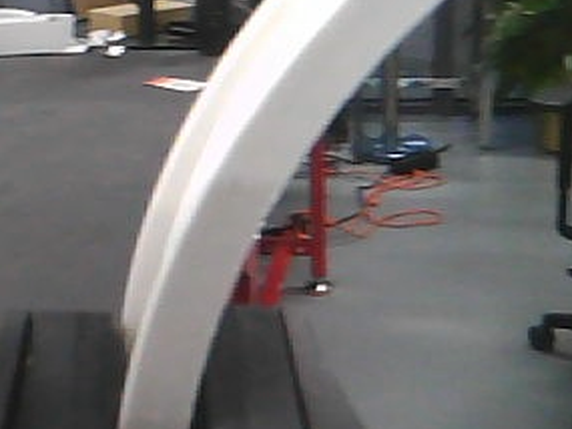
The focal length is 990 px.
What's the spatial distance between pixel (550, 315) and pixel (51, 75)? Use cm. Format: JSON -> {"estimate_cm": 131.4}
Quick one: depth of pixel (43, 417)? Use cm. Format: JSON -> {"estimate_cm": 9.7}
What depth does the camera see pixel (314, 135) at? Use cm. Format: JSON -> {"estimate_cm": 9.1}
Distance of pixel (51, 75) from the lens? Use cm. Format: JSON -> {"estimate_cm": 193.7}
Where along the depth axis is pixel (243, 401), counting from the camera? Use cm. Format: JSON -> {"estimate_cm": 9.9}
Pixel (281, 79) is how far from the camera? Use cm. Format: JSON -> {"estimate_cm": 9.0}
